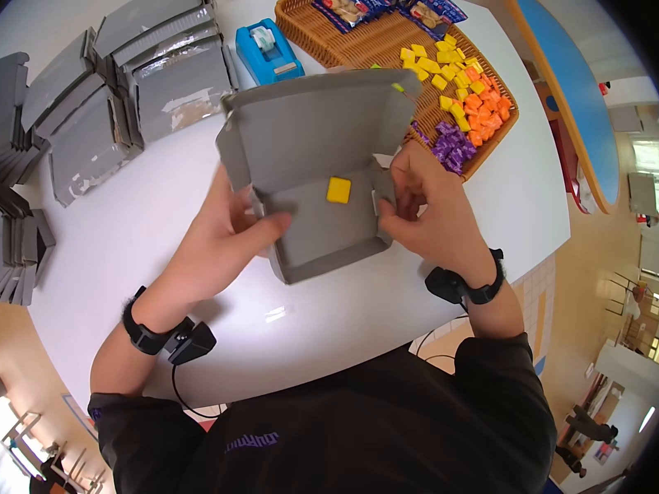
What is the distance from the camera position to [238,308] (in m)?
0.296

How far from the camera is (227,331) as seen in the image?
295 millimetres

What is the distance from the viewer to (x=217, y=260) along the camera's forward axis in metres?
0.181

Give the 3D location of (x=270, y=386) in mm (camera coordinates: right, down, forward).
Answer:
(-79, 194, 307)

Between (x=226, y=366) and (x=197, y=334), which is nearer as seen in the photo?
(x=197, y=334)

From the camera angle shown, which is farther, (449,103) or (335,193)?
(449,103)

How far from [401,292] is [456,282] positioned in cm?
7.6

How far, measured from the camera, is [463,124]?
0.297 m

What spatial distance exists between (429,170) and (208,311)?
29.3cm

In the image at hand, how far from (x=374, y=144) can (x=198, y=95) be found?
204 millimetres

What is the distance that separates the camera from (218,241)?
18.3 centimetres

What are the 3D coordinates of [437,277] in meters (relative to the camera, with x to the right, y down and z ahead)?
(0.134, 0.036, 0.290)

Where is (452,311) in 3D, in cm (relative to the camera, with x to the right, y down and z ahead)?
(18.8, 9.4, 34.6)

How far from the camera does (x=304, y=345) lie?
0.310 metres

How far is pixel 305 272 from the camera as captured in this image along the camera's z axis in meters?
0.251

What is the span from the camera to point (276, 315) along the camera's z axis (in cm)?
30.2

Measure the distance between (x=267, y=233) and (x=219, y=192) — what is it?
0.055 meters

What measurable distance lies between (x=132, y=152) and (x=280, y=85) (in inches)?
9.44

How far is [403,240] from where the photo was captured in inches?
9.34

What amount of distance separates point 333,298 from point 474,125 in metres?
0.324
